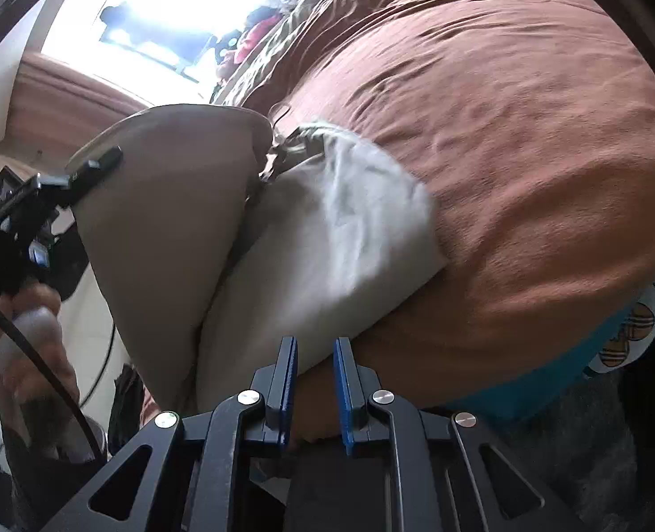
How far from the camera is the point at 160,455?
0.045 m

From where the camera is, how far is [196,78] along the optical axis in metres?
1.730

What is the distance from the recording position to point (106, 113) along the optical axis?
117.8 centimetres

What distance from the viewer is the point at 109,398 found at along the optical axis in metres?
0.792

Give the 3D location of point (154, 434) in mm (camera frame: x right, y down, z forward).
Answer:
(-45, 44, 52)

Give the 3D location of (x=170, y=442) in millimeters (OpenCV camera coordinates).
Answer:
(-38, 43, 50)

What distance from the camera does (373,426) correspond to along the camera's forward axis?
0.217 ft

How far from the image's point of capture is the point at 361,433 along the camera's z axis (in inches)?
2.55

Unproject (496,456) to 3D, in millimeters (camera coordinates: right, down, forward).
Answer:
(43, 47, 47)

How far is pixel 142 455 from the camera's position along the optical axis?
4.6 cm

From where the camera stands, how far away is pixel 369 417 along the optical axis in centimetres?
7.0

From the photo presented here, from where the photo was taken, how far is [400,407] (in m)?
0.067
